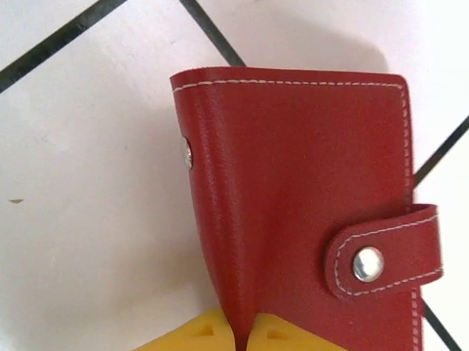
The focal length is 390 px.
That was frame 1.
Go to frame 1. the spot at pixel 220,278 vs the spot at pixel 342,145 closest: the spot at pixel 220,278
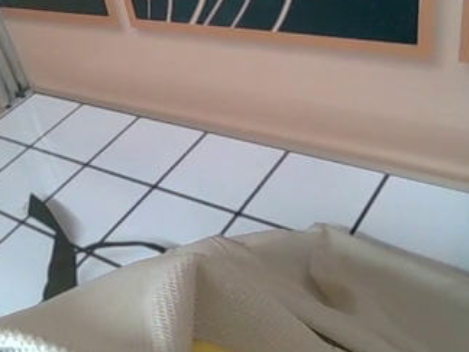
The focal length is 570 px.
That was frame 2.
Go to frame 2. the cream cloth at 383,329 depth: 38.1 centimeters
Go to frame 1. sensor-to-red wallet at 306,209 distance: 10.1 centimeters
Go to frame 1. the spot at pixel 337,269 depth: 10.2 centimeters
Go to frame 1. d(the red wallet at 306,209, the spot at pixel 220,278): 3.0 centimeters
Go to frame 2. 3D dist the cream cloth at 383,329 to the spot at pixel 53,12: 55.0 centimeters
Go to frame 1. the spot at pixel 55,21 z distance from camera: 9.7 centimeters
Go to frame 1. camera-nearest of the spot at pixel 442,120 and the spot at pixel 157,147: the spot at pixel 157,147
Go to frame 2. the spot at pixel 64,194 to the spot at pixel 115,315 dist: 54.0 centimeters
